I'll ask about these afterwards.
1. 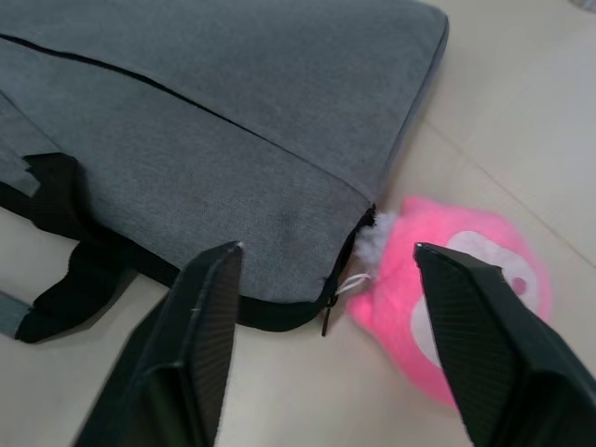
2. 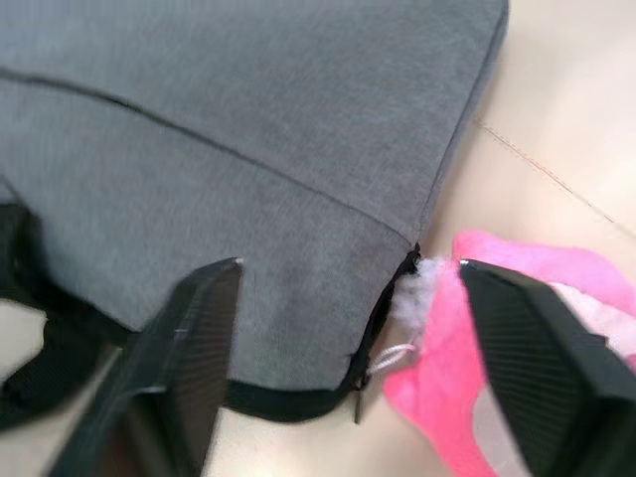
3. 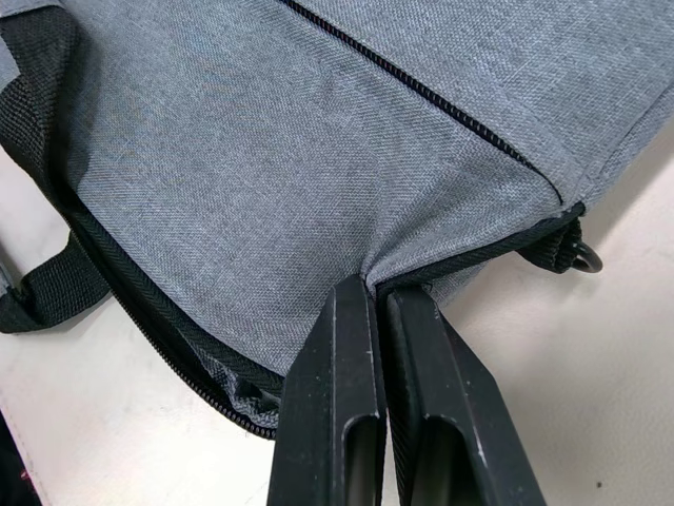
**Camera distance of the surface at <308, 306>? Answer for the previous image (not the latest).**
Seen from the camera, the surface at <308, 306> lies at a depth of 13.7 centimetres.

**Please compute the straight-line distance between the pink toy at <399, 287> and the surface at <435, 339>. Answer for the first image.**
The straight-line distance between the pink toy at <399, 287> and the surface at <435, 339> is 8.6 centimetres.

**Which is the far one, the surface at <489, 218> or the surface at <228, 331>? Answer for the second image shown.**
Of the surface at <489, 218> and the surface at <228, 331>, the more distant from the viewpoint is the surface at <489, 218>.

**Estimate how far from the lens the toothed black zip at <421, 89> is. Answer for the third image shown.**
The toothed black zip at <421, 89> sits 8.8 centimetres from the camera.

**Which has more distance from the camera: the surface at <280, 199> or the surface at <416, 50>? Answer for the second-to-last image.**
For the surface at <416, 50> versus the surface at <280, 199>, the deeper object is the surface at <416, 50>.

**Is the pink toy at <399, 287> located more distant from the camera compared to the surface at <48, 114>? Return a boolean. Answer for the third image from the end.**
False

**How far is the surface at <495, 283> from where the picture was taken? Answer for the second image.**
The image puts the surface at <495, 283> at a depth of 8.6 centimetres.

